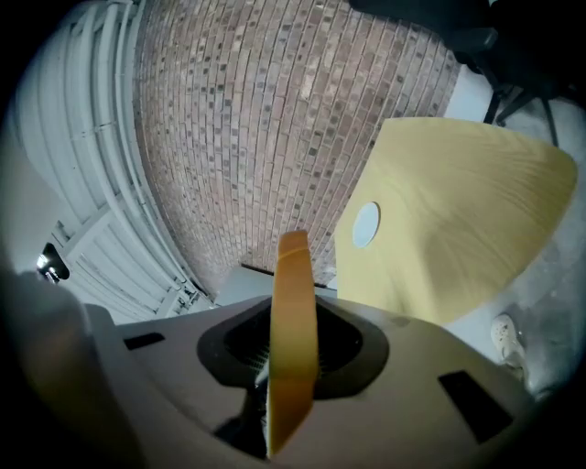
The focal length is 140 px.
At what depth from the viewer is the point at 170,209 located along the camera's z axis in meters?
1.26

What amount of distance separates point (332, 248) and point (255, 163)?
0.94 meters

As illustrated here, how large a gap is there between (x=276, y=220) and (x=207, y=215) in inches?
27.82

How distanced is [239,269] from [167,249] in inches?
45.32

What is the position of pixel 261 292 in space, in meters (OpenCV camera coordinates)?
(-0.352, 0.669, 1.426)

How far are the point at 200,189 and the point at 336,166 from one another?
1.07m

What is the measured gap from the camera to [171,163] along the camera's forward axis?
2.880ft

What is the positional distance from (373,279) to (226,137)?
1.03m

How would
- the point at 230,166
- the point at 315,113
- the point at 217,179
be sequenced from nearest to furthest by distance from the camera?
the point at 315,113
the point at 230,166
the point at 217,179

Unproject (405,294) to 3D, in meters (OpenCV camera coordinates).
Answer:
(0.219, 0.123, 0.214)

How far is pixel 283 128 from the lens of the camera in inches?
25.74

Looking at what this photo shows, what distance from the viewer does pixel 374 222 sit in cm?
38.9

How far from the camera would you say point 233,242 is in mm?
1415

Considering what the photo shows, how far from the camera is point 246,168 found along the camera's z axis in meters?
0.85

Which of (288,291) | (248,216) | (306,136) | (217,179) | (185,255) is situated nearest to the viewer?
(288,291)

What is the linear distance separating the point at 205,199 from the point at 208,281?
2.18m

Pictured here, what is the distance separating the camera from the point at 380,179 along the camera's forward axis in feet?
1.36

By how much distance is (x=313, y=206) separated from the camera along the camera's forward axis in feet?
3.16

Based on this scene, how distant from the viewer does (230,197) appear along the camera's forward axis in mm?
1029

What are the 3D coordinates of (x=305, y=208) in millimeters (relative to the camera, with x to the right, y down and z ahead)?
(86, -169, 984)

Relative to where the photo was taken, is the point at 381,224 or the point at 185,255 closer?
the point at 381,224

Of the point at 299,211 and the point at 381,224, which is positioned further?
the point at 299,211

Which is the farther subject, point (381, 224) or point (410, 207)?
point (381, 224)
